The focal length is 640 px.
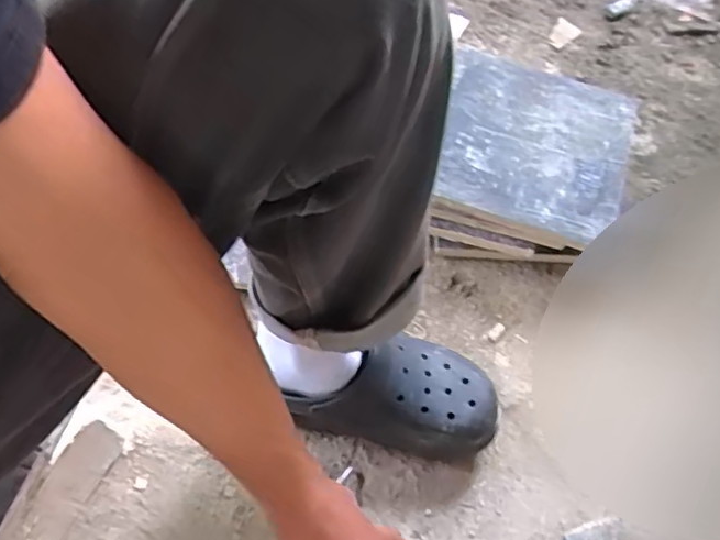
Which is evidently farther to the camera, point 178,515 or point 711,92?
point 711,92

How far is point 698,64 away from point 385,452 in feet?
2.865

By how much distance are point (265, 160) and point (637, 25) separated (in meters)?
1.028

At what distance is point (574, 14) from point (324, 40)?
0.987m

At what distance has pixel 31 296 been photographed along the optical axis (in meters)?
0.284

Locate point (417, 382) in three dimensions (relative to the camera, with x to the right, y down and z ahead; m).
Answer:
(0.057, 0.112, 0.639)

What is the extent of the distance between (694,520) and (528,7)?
82.7cm

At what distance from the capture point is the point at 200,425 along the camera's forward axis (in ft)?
1.199

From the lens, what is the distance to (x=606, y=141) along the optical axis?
0.793m

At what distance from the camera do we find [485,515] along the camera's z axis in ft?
2.126

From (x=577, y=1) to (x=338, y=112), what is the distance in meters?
1.016

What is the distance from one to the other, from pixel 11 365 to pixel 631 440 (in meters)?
0.614

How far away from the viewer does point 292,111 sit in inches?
10.68

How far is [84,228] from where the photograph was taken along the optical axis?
0.839ft

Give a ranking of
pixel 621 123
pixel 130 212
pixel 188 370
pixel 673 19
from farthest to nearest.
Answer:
pixel 673 19 > pixel 621 123 > pixel 188 370 > pixel 130 212

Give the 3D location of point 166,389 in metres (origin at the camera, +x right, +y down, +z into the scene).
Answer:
(-0.099, 0.062, 0.339)

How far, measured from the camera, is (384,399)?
0.623 metres

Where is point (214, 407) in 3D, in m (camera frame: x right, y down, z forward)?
(-0.077, 0.073, 0.350)

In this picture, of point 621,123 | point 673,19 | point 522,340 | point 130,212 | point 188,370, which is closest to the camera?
point 130,212

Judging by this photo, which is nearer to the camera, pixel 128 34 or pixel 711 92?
pixel 128 34

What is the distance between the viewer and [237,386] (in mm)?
340

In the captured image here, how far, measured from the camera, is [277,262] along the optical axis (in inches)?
16.15

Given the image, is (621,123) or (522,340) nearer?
(522,340)
